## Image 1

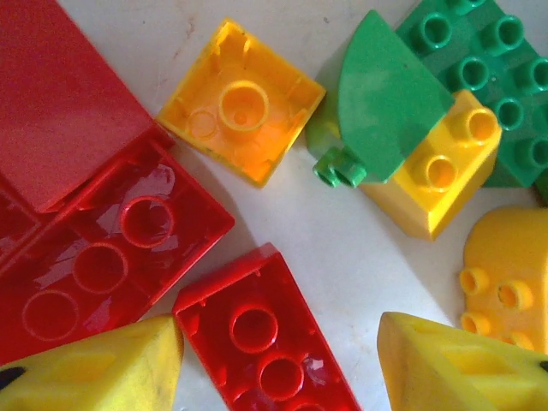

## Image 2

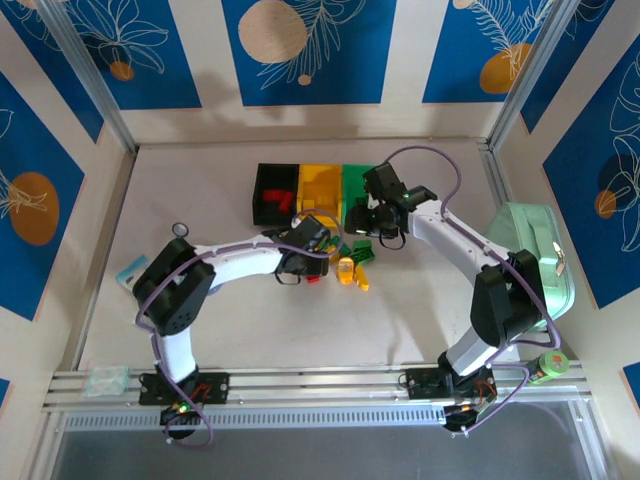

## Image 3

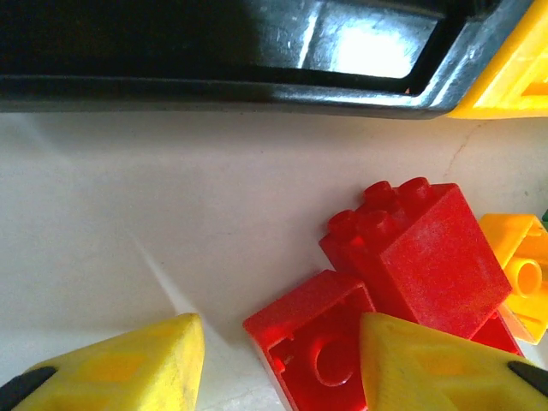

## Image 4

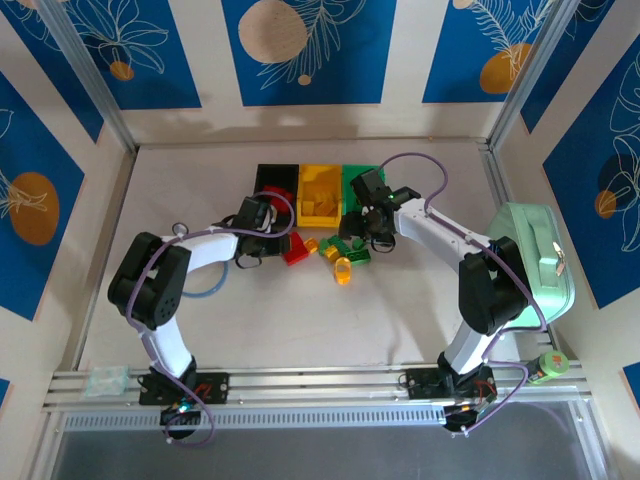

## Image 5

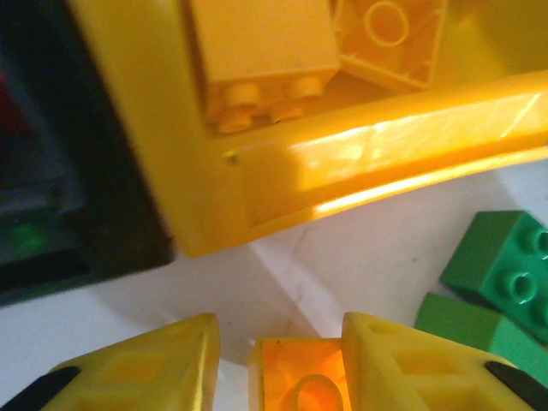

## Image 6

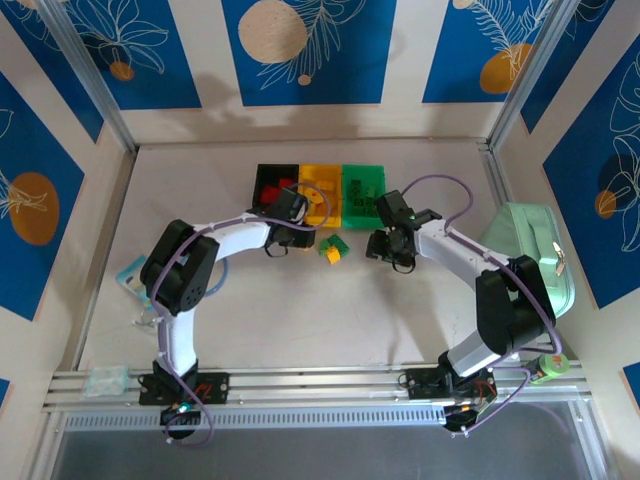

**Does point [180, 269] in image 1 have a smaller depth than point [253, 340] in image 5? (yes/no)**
yes

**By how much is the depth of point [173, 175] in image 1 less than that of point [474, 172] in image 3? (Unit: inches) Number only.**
1.8

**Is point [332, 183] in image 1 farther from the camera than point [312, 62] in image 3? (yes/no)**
yes

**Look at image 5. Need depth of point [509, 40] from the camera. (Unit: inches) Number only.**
4.1

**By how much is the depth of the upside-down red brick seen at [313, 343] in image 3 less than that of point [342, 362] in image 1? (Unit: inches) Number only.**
1.3

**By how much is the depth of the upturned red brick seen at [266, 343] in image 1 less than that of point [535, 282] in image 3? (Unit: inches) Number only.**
1.1

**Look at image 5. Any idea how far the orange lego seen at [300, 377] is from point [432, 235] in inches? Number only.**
2.7

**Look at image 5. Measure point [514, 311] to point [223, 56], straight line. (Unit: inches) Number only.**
4.3

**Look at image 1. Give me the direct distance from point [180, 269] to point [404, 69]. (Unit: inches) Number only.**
2.9

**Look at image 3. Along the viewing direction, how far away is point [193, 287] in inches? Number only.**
3.8

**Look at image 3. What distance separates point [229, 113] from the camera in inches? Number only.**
3.9

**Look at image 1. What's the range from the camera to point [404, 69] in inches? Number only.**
3.2

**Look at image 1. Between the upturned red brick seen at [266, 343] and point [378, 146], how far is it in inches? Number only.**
2.3

